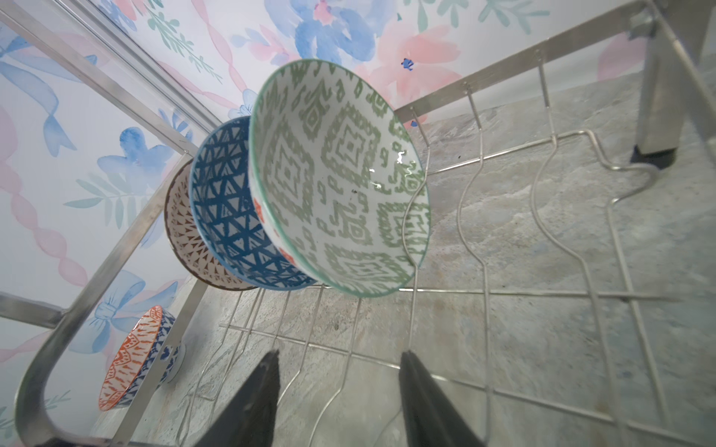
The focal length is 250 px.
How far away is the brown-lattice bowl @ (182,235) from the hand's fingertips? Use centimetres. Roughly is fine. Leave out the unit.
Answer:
15
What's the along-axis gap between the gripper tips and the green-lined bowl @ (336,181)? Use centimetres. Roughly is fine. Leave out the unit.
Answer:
8
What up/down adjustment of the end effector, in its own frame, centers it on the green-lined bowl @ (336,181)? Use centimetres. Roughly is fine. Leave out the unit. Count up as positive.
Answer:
4
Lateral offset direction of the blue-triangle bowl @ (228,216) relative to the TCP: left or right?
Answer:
left
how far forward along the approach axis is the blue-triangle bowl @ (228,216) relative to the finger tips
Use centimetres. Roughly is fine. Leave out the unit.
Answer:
7
